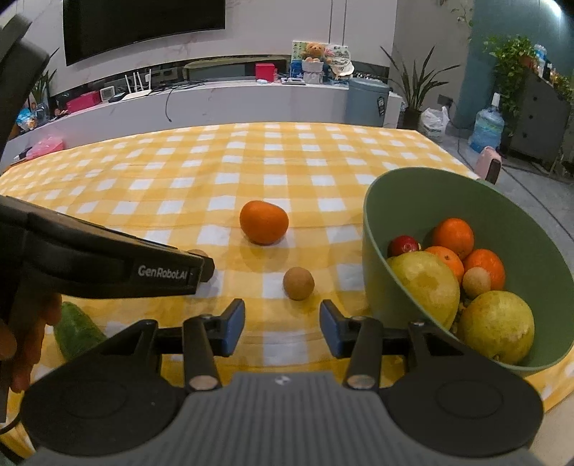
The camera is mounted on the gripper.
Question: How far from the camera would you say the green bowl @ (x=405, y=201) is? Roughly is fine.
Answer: 0.22 m.

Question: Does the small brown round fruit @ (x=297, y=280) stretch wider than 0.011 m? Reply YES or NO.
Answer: YES.

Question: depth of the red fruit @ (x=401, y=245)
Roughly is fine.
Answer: 0.22 m.

